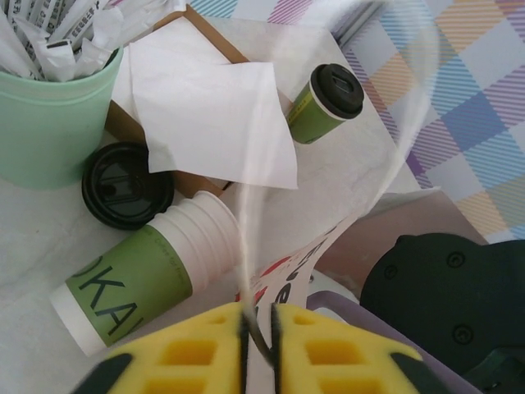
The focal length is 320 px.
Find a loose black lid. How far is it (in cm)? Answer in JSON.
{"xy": [126, 184], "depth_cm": 33.9}
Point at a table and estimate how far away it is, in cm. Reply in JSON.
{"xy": [353, 176], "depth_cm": 57.2}
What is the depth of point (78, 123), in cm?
25.2
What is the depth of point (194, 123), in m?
0.38
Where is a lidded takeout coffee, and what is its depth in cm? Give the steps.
Location: (323, 103)
Opposite edges: (309, 81), (336, 127)
Span in the image = √((336 − 309)² + (127 − 81)²) = 53 px
Physical span ≈ 7.5 cm
Distance = focal length × physical span ÷ span in the image = 320 × 7.5 ÷ 53 = 45.3 cm
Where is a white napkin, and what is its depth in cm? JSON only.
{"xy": [214, 114], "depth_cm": 40.7}
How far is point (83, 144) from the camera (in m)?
0.28
